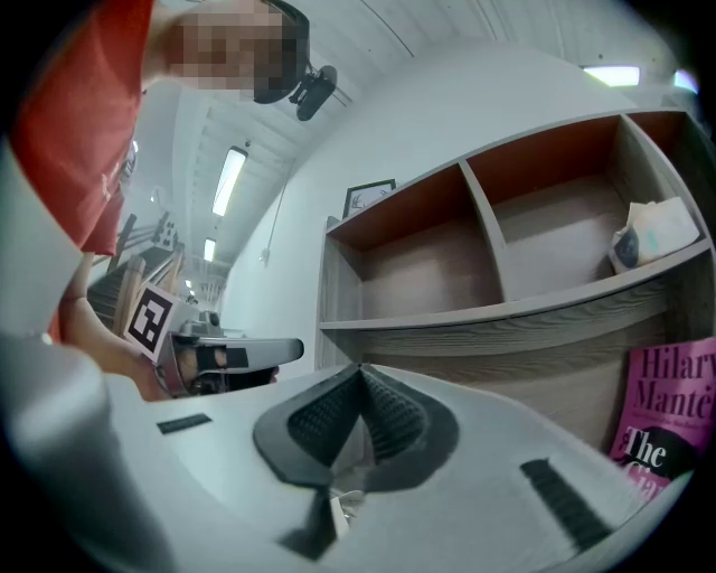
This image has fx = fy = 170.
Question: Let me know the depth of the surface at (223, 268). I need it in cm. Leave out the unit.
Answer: 396.4

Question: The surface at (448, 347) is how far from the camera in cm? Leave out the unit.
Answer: 26.4

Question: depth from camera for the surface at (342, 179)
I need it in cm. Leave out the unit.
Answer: 69.8

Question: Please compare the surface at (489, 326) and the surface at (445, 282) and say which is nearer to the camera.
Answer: surface at (489, 326)

